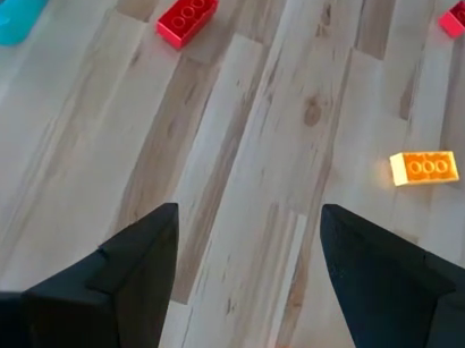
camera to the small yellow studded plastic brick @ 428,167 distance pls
38.5 centimetres.
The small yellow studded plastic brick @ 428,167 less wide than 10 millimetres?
No.
